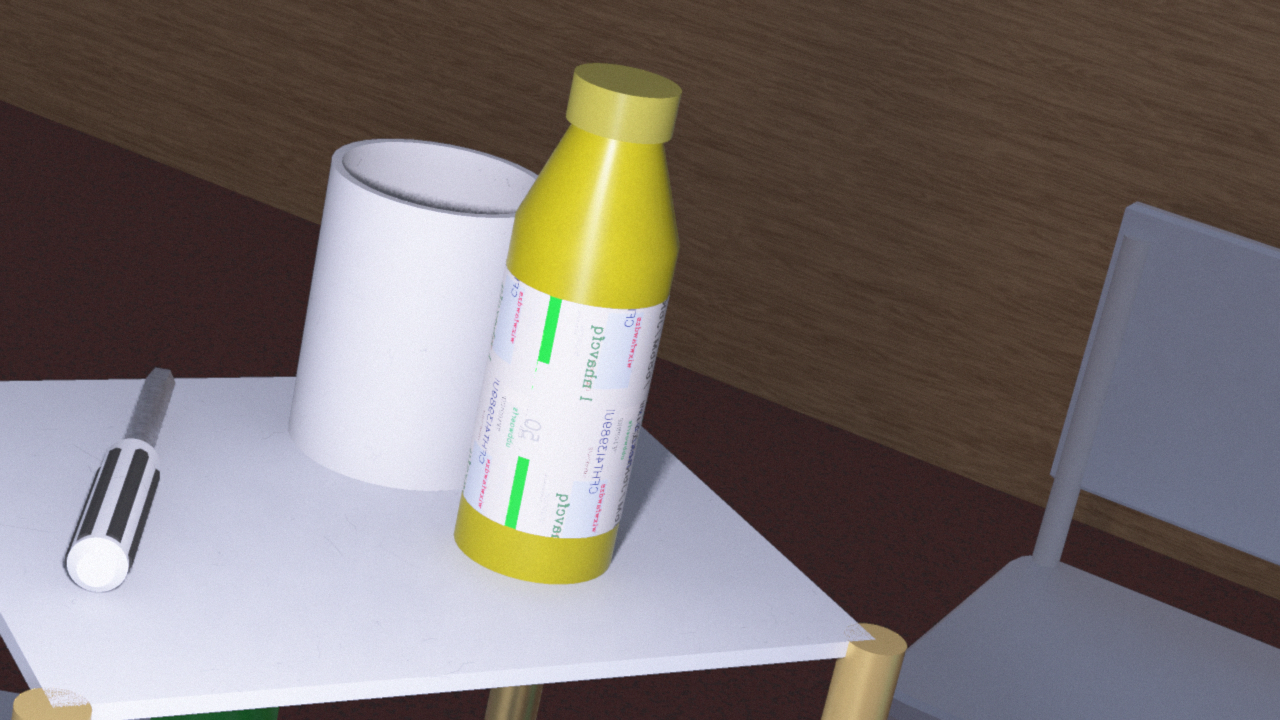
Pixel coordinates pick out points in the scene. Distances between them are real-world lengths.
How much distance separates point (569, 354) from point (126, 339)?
3.235 m

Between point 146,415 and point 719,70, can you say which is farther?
point 719,70

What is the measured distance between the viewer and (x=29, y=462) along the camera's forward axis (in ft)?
2.364

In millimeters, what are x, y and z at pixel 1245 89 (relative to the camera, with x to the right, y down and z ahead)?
(881, -394, 3642)

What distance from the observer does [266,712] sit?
117.5 centimetres

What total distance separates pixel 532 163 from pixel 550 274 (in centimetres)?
358.5

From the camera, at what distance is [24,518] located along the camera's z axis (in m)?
0.688

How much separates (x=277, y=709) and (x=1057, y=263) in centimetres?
279.4

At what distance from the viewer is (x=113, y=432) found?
751mm

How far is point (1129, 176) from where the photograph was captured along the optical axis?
12.320 ft

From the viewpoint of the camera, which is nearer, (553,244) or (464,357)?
(553,244)

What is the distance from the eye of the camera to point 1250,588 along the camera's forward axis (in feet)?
12.507

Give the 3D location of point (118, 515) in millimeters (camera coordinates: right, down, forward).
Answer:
(-138, 41, 664)

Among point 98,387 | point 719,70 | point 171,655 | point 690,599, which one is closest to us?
point 171,655

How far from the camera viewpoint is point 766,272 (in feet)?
13.403

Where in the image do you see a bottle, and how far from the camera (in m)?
(575, 337), 0.687 m

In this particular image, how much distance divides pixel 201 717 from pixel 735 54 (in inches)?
116.50

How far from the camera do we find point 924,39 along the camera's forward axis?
3.861 metres
